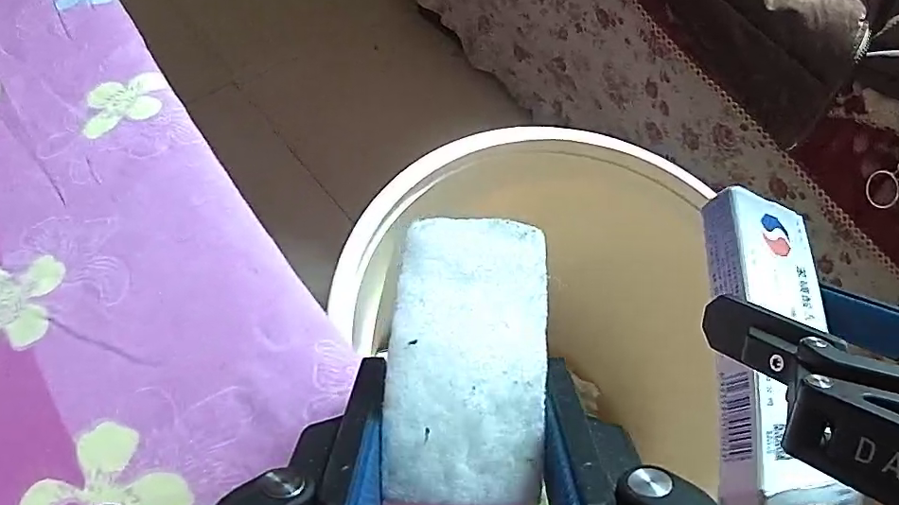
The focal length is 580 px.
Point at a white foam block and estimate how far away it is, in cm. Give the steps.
Position in the image: (468, 362)
Edges: (387, 366), (546, 373)
Apparent size = √((546 − 387)² + (373 − 366)²) = 159 px
True size ≈ 2.9 cm
Distance from the camera = focal length × true size / apparent size = 580 × 2.9 / 159 = 10.6 cm
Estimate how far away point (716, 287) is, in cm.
19.2
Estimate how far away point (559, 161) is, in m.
0.35
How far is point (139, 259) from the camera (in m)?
0.16
